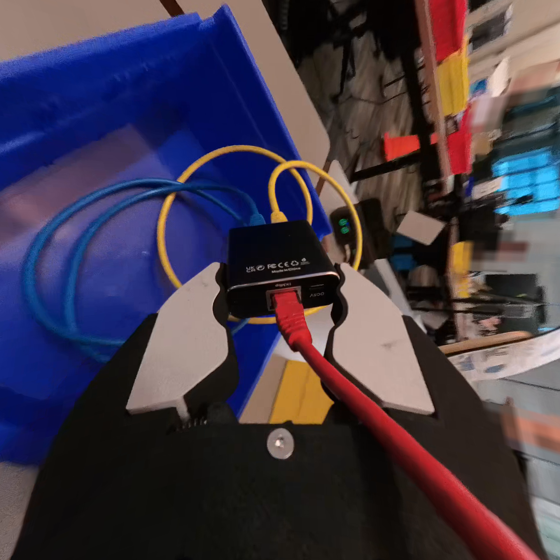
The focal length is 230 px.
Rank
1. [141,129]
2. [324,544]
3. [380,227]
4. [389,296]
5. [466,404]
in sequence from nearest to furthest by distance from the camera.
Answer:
1. [324,544]
2. [466,404]
3. [141,129]
4. [380,227]
5. [389,296]

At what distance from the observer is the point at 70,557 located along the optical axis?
1.44 inches

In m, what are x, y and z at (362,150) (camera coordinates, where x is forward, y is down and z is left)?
(2.412, -1.325, -0.852)

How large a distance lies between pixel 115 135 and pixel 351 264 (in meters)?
0.480

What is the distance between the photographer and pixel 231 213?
10.41 inches

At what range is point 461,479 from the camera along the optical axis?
48mm

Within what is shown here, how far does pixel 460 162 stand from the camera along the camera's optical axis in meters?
1.552

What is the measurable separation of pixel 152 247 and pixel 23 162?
98mm

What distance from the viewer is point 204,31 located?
17.0 centimetres

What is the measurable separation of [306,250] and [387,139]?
10.873ft

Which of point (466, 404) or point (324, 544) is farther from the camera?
point (466, 404)

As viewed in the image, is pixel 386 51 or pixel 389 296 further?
pixel 386 51

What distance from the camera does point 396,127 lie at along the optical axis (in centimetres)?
330.0

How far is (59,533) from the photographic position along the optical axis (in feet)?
0.135

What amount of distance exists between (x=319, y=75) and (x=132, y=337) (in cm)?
235.1

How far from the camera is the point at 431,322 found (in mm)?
3336

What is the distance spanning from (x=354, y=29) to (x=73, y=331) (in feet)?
7.828

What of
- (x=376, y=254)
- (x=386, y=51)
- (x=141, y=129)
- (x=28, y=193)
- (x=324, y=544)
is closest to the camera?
(x=324, y=544)

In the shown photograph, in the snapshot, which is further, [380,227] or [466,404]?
[380,227]

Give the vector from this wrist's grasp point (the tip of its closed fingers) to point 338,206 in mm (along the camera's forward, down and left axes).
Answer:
(382, -156, -131)

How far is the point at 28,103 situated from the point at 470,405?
0.209 metres

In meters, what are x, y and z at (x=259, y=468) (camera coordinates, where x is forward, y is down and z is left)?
(0.046, 0.037, 0.004)

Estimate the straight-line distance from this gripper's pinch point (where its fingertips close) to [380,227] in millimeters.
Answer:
436

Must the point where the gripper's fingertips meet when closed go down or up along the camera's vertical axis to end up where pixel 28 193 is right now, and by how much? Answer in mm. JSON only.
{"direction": "up", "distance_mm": 53}

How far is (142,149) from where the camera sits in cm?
22.0

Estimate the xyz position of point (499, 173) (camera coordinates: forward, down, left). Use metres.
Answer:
(4.864, -2.213, -4.538)

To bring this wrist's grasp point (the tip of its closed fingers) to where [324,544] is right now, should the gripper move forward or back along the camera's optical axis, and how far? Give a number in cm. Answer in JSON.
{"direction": "back", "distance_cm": 10.7}
